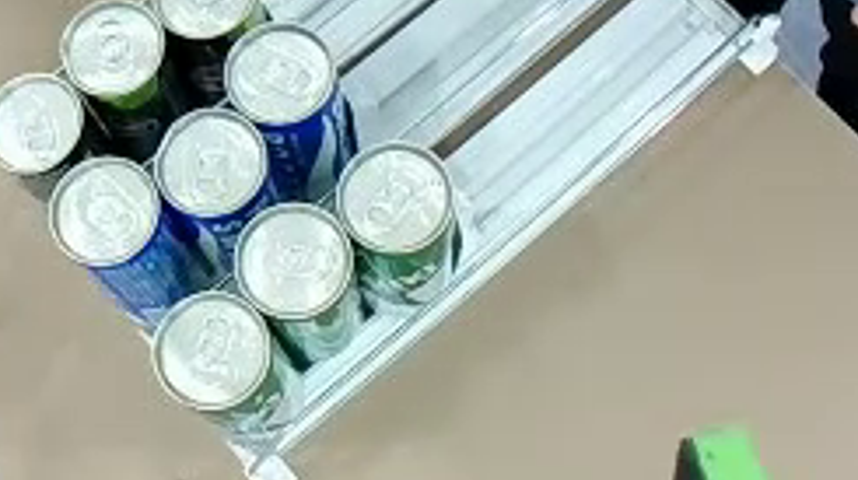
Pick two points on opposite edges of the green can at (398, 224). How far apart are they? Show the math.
Actual span: about 4.9 cm
Edge pixels: (344, 224), (457, 224)
Span in the image = 457 - 344 = 113 px
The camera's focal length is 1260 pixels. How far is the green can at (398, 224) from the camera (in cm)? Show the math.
Depth = focal length * actual span / span in the image = 1260 * 4.9 / 113 = 54.6 cm
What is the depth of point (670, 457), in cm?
62.7
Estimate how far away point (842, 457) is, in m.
0.61
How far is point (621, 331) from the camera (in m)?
0.66
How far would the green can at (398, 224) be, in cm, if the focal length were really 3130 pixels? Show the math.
Depth = focal length * actual span / span in the image = 3130 * 4.9 / 113 = 135.7 cm
